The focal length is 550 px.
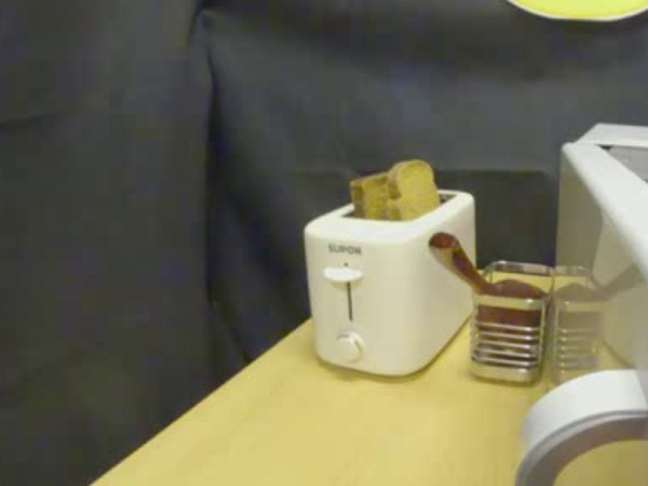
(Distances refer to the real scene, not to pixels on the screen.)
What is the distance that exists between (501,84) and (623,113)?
0.209 metres

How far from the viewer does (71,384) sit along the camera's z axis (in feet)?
2.344

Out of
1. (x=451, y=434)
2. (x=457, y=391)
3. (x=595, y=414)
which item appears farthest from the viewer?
(x=457, y=391)

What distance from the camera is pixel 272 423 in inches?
18.80

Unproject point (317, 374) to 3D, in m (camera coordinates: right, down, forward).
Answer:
(-0.011, 0.161, 0.566)

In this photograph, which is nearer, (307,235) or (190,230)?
(307,235)

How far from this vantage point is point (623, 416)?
11.7 centimetres

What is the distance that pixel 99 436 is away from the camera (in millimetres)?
749

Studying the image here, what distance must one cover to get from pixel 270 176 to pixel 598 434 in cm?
85.7

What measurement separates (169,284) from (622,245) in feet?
2.663

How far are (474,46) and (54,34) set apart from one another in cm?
65.5

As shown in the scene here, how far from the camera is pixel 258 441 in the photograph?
451 mm

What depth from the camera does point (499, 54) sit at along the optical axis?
30.86 inches

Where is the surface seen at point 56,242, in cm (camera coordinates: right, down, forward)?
(-38.9, -0.7, 69.7)

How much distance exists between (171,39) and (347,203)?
0.453m

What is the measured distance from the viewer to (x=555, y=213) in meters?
0.805

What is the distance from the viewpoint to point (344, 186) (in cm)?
91.2

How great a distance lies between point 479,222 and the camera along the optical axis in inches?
33.44

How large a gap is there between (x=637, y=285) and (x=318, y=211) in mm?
800

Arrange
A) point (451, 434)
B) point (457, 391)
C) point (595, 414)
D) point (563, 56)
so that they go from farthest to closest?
point (563, 56), point (457, 391), point (451, 434), point (595, 414)

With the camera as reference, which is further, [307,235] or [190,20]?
[190,20]

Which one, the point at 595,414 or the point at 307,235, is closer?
the point at 595,414

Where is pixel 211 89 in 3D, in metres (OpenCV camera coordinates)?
(-0.216, -0.312, 0.926)
